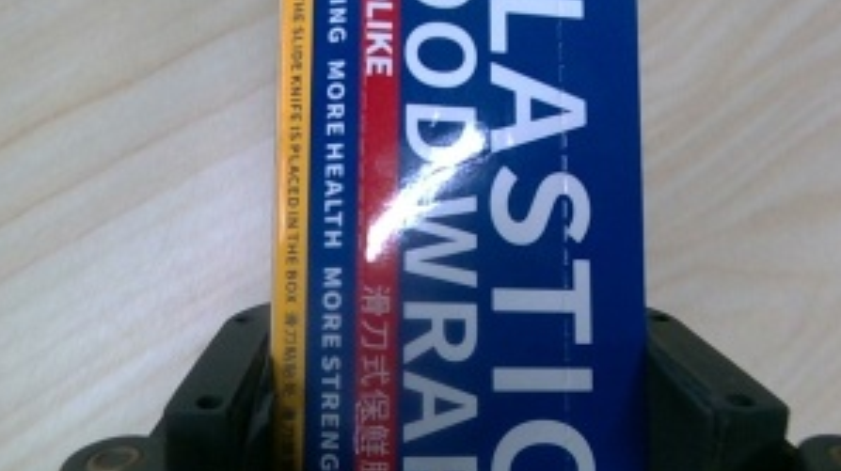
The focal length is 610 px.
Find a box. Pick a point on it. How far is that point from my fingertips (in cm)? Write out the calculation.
Where the fingertips would meet: at (436, 348), depth ≈ 11.4 cm
Box: at (461, 291), depth ≈ 8.7 cm
Ahead = object depth − fingertip depth = 8.7 − 11.4 = -2.7 cm
Right of the fingertips ≈ 0.1 cm
Down from the fingertips ≈ -1.0 cm
Total distance = √(ahead² + right² + down²) = √((-2.7)² + 0.1² + (-1.0)²) = 2.9 cm
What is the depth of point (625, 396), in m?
0.088
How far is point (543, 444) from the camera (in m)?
0.086
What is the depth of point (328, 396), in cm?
8.5
